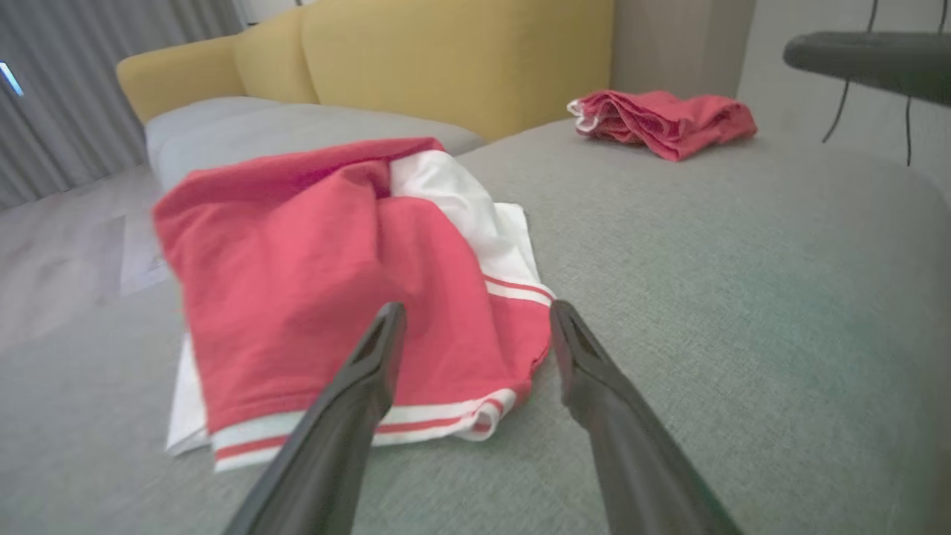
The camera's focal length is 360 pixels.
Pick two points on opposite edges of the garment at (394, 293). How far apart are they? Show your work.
Physical span ~ 16.6 cm
Endpoints: (185, 318), (538, 277)
Span in the image = sqrt((538 - 185)**2 + (318 - 277)**2) = 355 px
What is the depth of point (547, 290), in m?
0.200
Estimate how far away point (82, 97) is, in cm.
229.2
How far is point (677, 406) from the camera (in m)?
0.154
